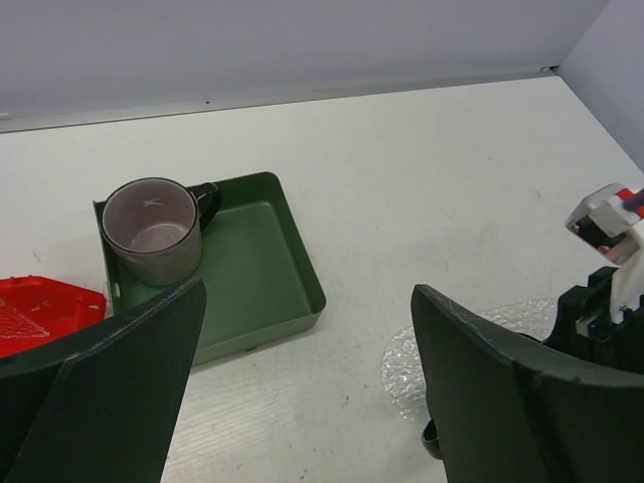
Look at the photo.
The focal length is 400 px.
| required lateral move for the grey mug | left |
| the grey mug depth | 43.3 centimetres |
